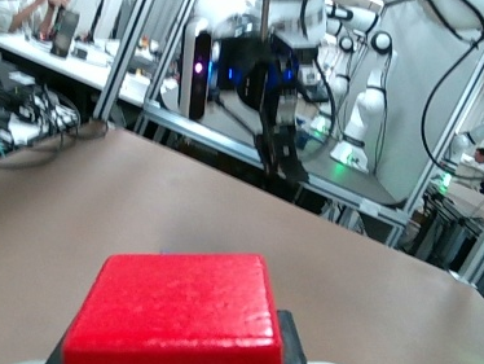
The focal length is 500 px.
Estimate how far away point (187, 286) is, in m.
0.13
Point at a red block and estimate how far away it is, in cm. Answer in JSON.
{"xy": [172, 347], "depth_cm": 10.5}
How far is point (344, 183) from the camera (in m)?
2.09
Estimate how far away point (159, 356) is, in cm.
10.4
